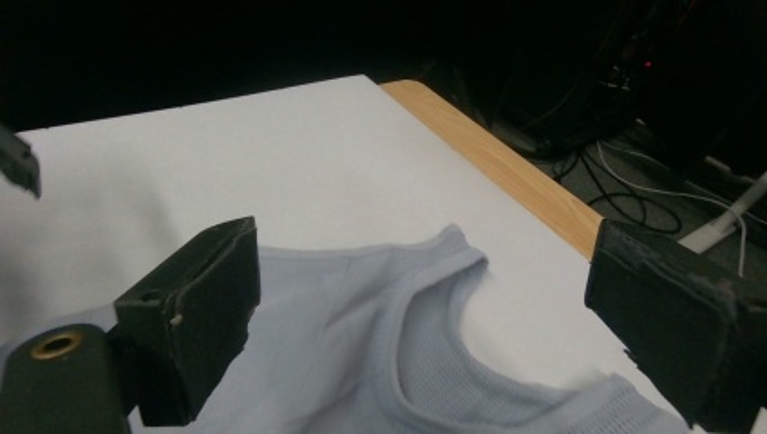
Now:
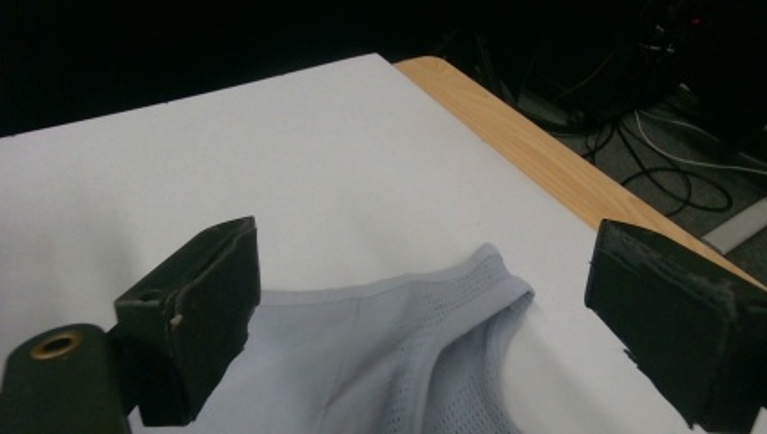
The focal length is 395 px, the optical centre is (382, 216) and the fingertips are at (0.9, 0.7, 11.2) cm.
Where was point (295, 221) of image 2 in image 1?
[296, 203]
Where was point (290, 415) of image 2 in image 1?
[297, 332]
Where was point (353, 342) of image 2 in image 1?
[345, 286]
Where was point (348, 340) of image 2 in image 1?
[341, 285]
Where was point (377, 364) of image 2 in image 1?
[363, 303]
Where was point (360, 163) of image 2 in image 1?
[351, 162]
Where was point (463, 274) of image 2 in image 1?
[432, 245]
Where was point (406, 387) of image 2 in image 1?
[384, 324]
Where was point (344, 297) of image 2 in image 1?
[338, 255]
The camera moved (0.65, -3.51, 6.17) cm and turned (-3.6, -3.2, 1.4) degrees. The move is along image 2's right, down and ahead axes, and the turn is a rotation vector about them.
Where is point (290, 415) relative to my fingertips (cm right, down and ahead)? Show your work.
In image 1: (297, 332)
Lens distortion: small
With the camera's turn undone = (297, 332) rotated by (3.6, 3.2, -1.4) degrees = (323, 306)
Shift in y = 306 − 415 = -109 px
Pixels from centre = 306 − 216 = 90 px
Depth = (focal length × move down − pixels from centre × move ahead) / shift = (395 × (-3.51) − 90 × 6.17) / (-109) = (-1386.45 − 555.3) / (-109) = -1941.75 / (-109) = 17.8 cm
Right of the camera = (x − centre x) × depth / focal length = (290 − 382) × 17.8 / 395 = -4.1 cm
Down from the camera = (y − centre y) × depth / focal length = (415 − 216) × 17.8 / 395 = 9.0 cm
Offset = (right, down, depth) − fingertips = (-4.1, 9.0, 17.8) − (0.9, 0.7, 11.2) = (-5.0, 8.3, 6.6) cm
Between the fingers? no
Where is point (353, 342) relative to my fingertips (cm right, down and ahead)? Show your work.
In image 1: (345, 286)
Lens distortion: small
With the camera's turn undone = (345, 286) rotated by (3.6, 3.2, -1.4) degrees = (369, 261)
Shift in y = 261 − 342 = -81 px
Pixels from centre = 261 − 216 = 45 px
Depth = (focal length × move down − pixels from centre × move ahead) / shift = (395 × (-3.51) − 45 × 6.17) / (-81) = (-1386.45 − 277.65) / (-81) = -1664.1 / (-81) = 20.5 cm
Right of the camera = (x − centre x) × depth / focal length = (353 − 382) × 20.5 / 395 = -1.5 cm
Down from the camera = (y − centre y) × depth / focal length = (342 − 216) × 20.5 / 395 = 6.5 cm
Offset = (right, down, depth) − fingertips = (-1.5, 6.5, 20.5) − (0.9, 0.7, 11.2) = (-2.4, 5.8, 9.3) cm
Between the fingers? no
